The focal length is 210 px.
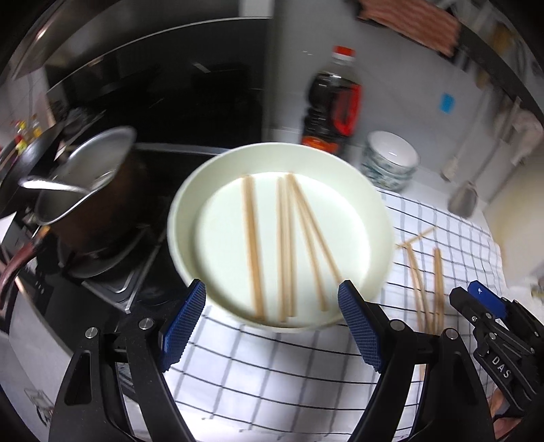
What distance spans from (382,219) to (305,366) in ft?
0.726

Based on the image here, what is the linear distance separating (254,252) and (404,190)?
389mm

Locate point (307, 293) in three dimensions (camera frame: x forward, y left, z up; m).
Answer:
(0.250, -0.044, -0.083)

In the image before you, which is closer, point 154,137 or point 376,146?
point 376,146

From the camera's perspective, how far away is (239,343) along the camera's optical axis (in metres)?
0.223

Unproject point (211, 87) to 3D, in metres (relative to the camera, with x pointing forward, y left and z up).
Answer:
(0.321, 0.114, 0.267)

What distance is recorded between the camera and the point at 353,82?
10.52 inches

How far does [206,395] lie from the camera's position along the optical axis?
0.581 feet

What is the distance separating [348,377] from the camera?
201mm

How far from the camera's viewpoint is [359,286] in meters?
0.256

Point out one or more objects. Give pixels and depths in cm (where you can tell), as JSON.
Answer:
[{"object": "pot", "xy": [88, 190]}, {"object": "white dish", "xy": [221, 243], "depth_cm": 28.1}]

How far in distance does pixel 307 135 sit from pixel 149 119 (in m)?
0.382

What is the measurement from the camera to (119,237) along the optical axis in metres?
0.223

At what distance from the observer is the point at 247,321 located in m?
0.170

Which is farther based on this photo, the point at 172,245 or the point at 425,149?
the point at 425,149

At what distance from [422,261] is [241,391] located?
361 mm

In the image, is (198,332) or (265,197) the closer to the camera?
(198,332)

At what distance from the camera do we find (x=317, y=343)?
230mm
